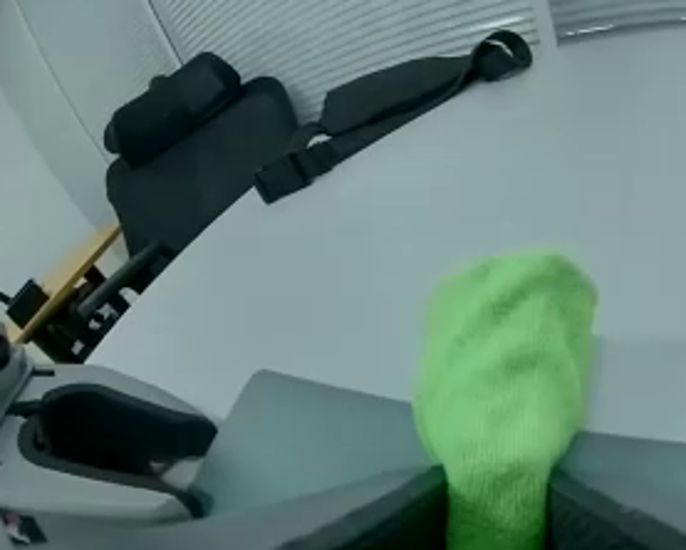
Input: What's the front-to-back distance from the point at (303, 419) to point (627, 70), relative to the camera? Tell me briefly.
Output: Estimated 161 millimetres.
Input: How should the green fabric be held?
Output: Grip a bunched fold firmly.
Input: how far away is the cloth at (503, 382) from the camera in this shot
Answer in a sentence.
Output: The depth is 95 millimetres.
Input: From the camera, how far is point (345, 229)? Answer in a sentence.
Output: I'd say 334 millimetres.
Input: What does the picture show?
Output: A gripper holds a bright green cloth over a pale table with a black buckled strap at its far edge, with a dark office chair and window blinds behind.
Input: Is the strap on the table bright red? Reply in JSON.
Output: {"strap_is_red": false, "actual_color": "black"}
Input: need distance point (642, 424) to the cloth at (503, 382)
Tell me briefly.
Output: Around 58 millimetres, point to point.
